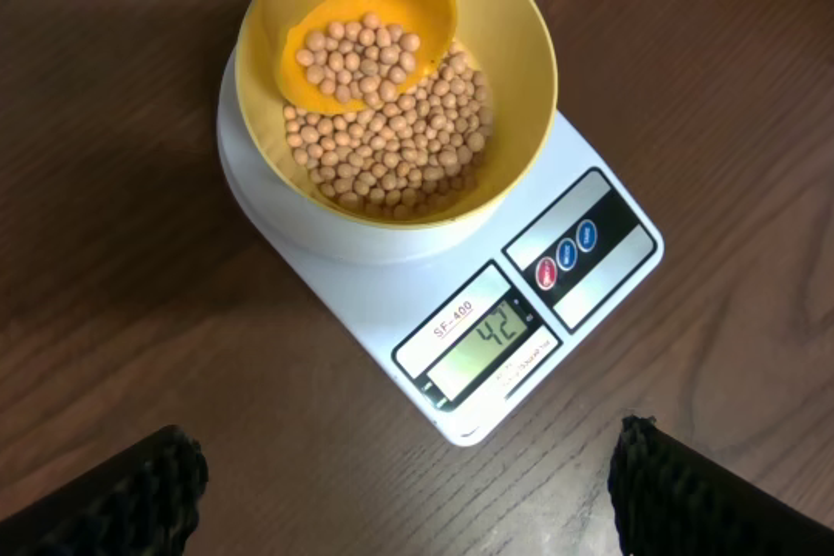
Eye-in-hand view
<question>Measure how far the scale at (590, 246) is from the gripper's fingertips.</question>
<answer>about 18.9 cm</answer>
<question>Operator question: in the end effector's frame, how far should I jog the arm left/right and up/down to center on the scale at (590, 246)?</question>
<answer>right: 9.1 cm, then down: 2.4 cm</answer>
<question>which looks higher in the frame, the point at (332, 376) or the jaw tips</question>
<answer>the point at (332, 376)</answer>
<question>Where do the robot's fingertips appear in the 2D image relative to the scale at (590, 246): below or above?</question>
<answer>below</answer>
